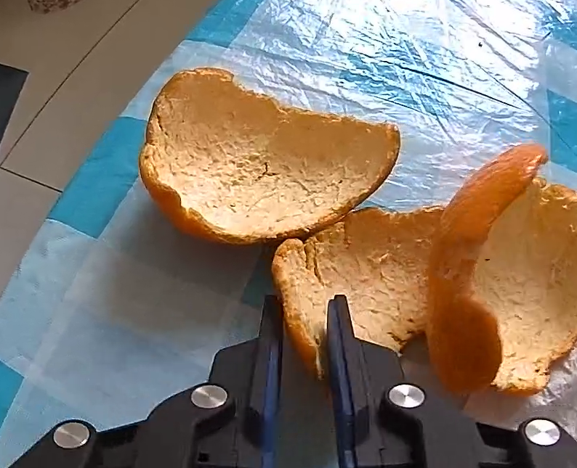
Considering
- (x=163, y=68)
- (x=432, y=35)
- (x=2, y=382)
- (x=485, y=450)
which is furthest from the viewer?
(x=432, y=35)

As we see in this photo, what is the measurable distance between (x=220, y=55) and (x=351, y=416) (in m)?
0.177

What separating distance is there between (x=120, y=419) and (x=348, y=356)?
3.11 inches

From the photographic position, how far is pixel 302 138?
0.162 meters

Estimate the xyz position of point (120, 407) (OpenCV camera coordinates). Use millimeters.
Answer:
(-53, 55, 127)

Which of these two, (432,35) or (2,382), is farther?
(432,35)

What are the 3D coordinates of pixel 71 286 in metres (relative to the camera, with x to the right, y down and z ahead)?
(-0.076, 0.019, 0.144)

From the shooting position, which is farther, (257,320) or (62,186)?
(62,186)

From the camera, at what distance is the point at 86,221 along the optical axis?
0.513 ft

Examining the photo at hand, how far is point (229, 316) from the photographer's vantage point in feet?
0.475

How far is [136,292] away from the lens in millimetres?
145

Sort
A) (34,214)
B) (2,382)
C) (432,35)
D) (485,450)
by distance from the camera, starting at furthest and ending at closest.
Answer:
(34,214)
(432,35)
(2,382)
(485,450)

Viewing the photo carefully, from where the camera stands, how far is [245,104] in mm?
164

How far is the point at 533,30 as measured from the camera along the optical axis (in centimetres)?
23.6

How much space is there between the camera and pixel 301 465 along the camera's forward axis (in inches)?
4.87

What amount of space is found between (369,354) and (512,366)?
63 mm

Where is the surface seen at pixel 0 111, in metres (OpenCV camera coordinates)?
(-0.569, -0.228, 0.725)

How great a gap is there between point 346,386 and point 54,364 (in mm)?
100

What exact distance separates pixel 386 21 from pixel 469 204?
162 mm

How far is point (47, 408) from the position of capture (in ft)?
0.405

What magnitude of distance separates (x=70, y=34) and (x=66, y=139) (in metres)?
0.321

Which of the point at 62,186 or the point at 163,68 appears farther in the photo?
the point at 62,186

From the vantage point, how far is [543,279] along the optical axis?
0.468 feet
